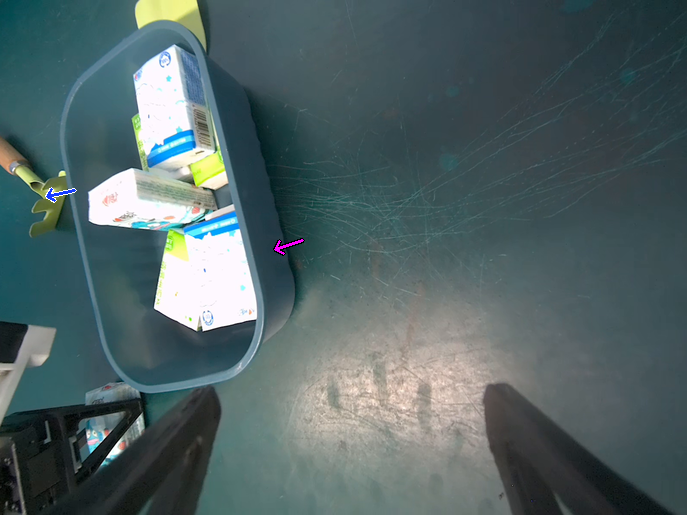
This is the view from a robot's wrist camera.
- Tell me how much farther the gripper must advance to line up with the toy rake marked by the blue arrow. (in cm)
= 25.9
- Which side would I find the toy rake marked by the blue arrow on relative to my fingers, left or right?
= left
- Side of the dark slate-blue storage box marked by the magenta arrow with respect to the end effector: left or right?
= left
